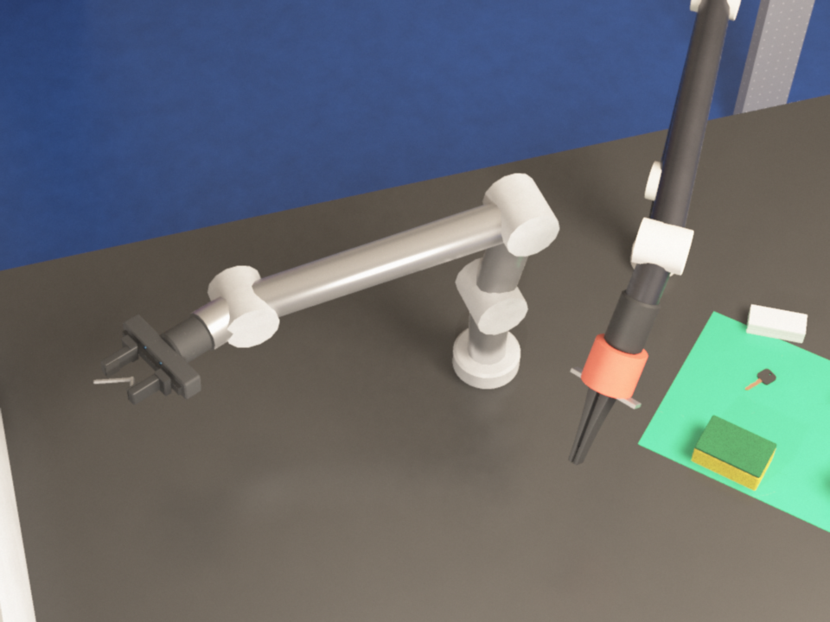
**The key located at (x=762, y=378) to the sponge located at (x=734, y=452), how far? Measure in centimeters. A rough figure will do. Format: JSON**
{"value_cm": 17}

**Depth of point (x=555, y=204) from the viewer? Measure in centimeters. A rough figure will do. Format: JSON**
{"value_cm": 252}

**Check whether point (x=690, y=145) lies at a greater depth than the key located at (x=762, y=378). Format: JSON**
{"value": false}

